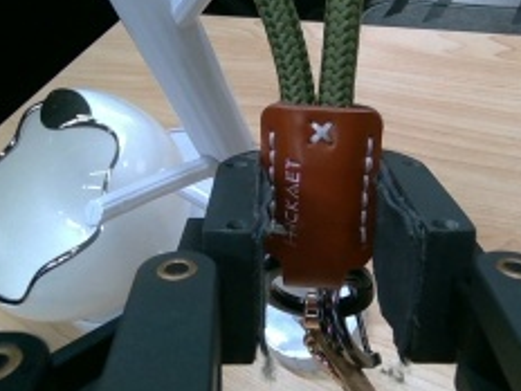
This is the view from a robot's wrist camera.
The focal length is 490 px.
**If a pan meant to centre the white bowl near (59,261) went the wrong way, which edge of the view would the white bowl near (59,261) drift toward, left or right?
A: left
B: right**
A

**Is the white bowl near (59,261) less or more of a hazard to an arm working on the right side of the view than to one on the left?
A: more
B: less**
B

